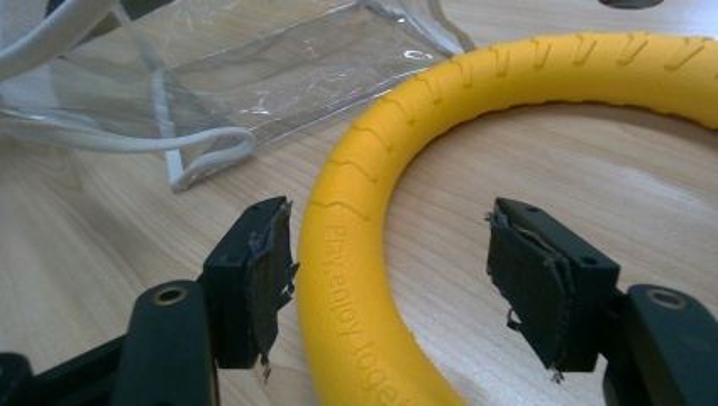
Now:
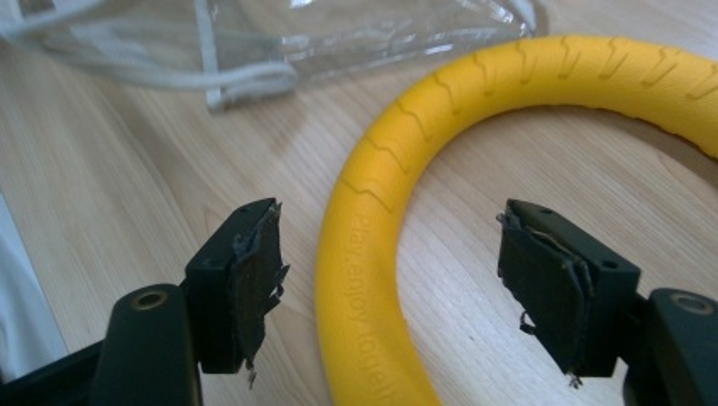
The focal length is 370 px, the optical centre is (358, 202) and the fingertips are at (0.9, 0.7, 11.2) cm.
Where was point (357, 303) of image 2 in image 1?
[347, 314]
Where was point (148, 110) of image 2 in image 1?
[111, 205]
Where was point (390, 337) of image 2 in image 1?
[394, 345]
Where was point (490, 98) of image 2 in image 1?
[440, 106]
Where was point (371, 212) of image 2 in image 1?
[345, 221]
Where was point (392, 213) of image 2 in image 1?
[368, 221]
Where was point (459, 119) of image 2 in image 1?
[416, 129]
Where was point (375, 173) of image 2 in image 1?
[341, 185]
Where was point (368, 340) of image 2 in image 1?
[367, 353]
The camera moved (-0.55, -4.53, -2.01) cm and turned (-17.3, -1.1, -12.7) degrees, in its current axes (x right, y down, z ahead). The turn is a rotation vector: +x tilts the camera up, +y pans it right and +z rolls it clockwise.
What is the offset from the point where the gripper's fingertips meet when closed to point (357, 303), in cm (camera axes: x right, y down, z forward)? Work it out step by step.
Match in image 1: (347, 314)
Lens distortion: small
With the camera's turn undone = (347, 314) rotated by (17.3, 1.1, 12.7) degrees = (343, 196)
Shift in y = 196 - 303 = -107 px
Pixels from centre = 196 - 202 = -6 px
Depth = (focal length · move down - pixels from centre · move ahead) / shift = (370 · (-4.53) - (-6) · (-2.01)) / (-107) = (-1676.1 - 12.06) / (-107) = -1688.16 / (-107) = 15.8 cm
Right of the camera = (x - centre x) · depth / focal length = (357 - 358) · 15.8 / 370 = 0.0 cm
Down from the camera = (y - centre y) · depth / focal length = (303 - 202) · 15.8 / 370 = 4.3 cm
From the fingertips = (right, down, depth) - fingertips = (0.0, 4.3, 15.8) - (0.9, 0.7, 11.2) = (-0.9, 3.6, 4.6) cm
Between the fingers? no
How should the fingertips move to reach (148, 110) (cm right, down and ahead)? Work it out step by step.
Match in image 1: (111, 205)
Lens distortion: small
With the camera's turn undone = (111, 205) rotated by (17.3, 1.1, 12.7) degrees = (123, 33)
Shift in y = 33 - 110 = -77 px
Pixels from centre = 33 - 202 = -169 px
Depth = (focal length · move down - pixels from centre · move ahead) / shift = (370 · (-4.53) - (-169) · (-2.01)) / (-77) = (-1676.1 - 339.69) / (-77) = -2015.79 / (-77) = 26.2 cm
Right of the camera ≈ -15.0 cm
Down from the camera ≈ -6.6 cm
From the fingertips = (right, down, depth) - fingertips = (-15.0, -6.6, 26.2) - (0.9, 0.7, 11.2) = (-15.9, -7.3, 15.0) cm
Between the fingers? no
